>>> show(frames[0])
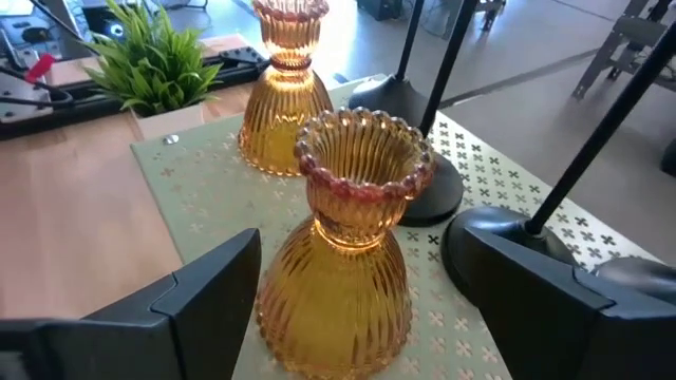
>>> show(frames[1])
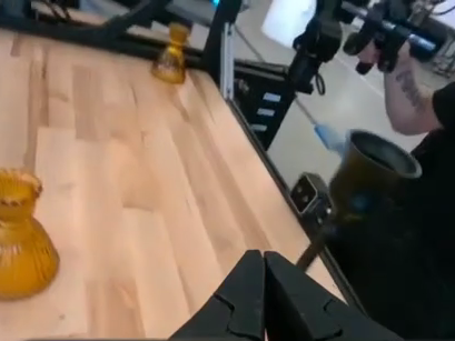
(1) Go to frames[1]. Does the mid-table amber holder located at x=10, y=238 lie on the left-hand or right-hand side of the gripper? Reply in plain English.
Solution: Left!
